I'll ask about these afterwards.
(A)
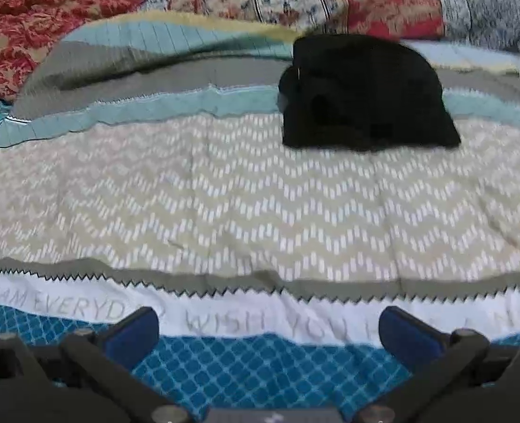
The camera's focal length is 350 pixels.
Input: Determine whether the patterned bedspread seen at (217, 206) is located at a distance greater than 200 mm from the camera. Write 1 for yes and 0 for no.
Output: 1
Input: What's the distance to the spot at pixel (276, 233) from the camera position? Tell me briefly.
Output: Maybe 310 mm.
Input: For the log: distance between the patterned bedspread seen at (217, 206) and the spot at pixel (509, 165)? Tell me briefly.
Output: 335 mm or so.
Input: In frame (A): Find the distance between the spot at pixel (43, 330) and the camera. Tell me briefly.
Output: About 244 mm.
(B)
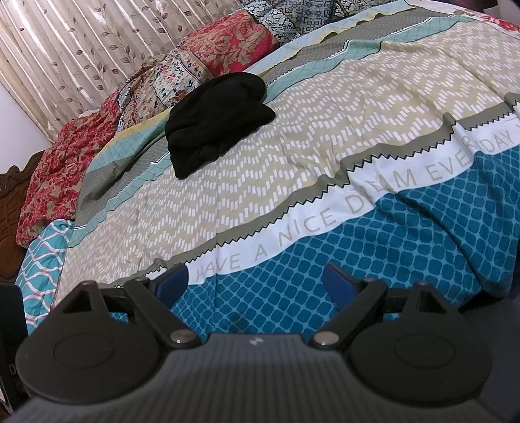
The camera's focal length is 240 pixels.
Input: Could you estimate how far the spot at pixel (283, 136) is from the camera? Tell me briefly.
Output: Depth: 322 mm.
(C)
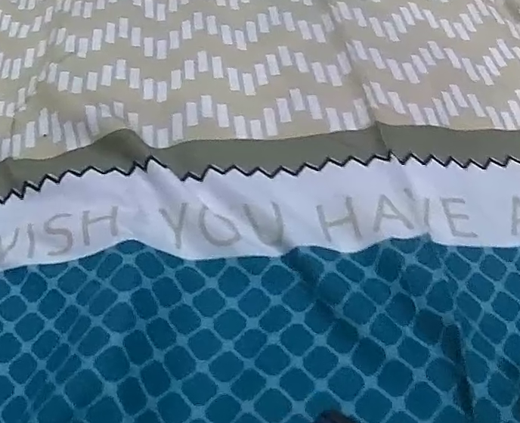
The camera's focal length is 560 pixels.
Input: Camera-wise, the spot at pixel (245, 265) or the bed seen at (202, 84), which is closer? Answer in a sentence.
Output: The spot at pixel (245, 265) is nearer.
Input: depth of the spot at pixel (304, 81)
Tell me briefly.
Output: Roughly 254 mm.
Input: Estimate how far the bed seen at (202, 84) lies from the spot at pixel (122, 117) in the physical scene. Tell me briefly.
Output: About 40 mm.
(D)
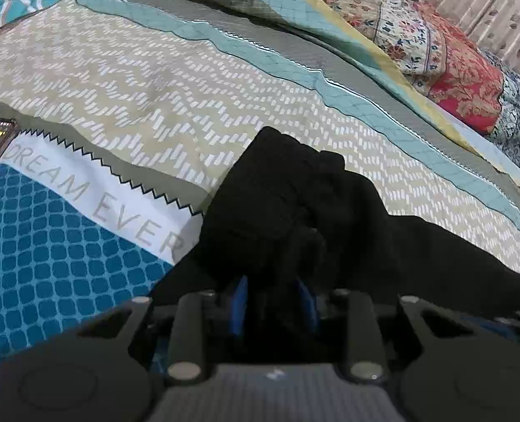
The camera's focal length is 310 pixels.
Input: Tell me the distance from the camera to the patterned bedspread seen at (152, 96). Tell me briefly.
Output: Roughly 274 mm.
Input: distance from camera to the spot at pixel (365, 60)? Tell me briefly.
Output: About 535 mm.
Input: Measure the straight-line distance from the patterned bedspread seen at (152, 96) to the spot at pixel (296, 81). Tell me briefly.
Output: Around 219 mm.
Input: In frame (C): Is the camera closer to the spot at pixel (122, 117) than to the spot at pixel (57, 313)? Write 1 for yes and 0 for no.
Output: 0
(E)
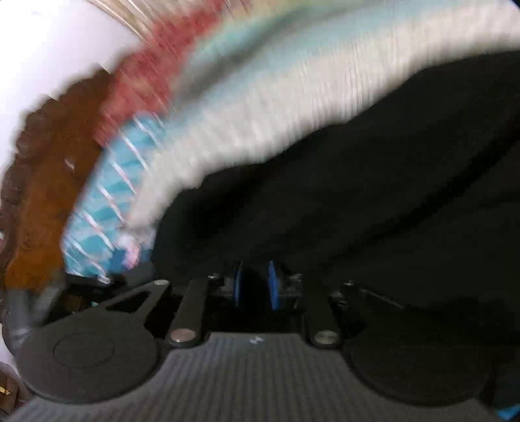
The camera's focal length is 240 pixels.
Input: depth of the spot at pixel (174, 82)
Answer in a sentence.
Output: Its depth is about 713 mm.
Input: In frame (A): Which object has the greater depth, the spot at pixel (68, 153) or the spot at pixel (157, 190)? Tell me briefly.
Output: Farther: the spot at pixel (68, 153)
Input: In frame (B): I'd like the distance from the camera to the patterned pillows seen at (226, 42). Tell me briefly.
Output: Estimated at 587 mm.
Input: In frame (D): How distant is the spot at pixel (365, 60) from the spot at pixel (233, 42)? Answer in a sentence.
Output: That's roughly 274 mm.
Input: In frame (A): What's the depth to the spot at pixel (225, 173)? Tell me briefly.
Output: About 378 mm.
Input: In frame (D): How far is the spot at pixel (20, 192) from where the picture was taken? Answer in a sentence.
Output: It's 164 mm away.
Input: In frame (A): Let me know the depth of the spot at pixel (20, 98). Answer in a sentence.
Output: Its depth is about 586 mm.
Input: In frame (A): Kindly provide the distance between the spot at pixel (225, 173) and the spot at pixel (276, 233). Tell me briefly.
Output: approx 105 mm
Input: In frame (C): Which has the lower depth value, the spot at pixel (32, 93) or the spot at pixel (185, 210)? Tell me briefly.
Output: The spot at pixel (185, 210), it seems.
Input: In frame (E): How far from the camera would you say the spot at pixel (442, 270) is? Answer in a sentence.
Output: I'd say 90 mm.
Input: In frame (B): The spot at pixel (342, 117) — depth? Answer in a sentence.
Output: That's 268 mm.
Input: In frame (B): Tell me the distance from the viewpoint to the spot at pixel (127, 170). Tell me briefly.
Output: Maybe 719 mm.
